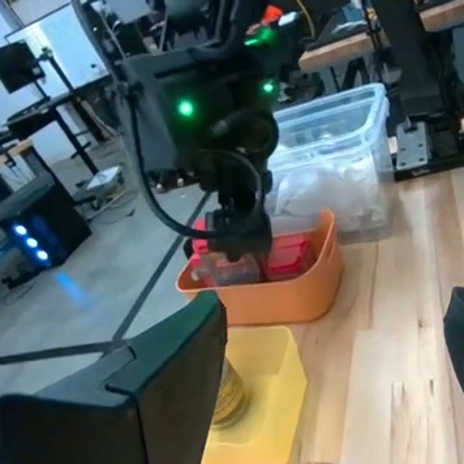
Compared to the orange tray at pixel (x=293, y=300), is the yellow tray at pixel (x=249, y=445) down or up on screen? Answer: Down.
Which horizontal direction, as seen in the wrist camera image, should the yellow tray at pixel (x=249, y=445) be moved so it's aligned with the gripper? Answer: Right.
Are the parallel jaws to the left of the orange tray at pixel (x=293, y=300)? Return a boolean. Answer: False
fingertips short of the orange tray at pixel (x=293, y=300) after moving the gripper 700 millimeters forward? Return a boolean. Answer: False
